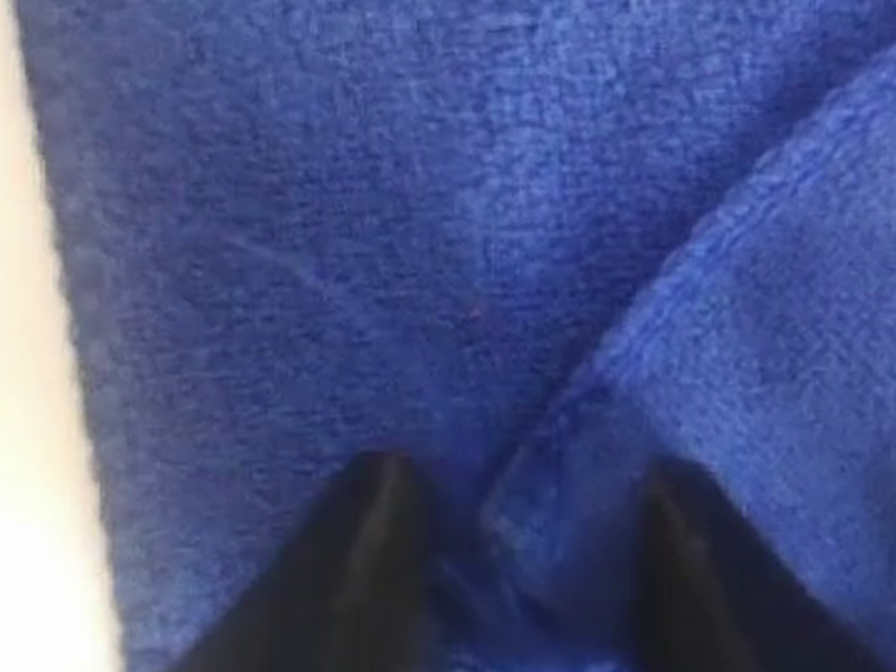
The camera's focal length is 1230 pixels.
| the blue towel at column 430, row 56 approach-axis distance ahead of gripper | 2 centimeters |
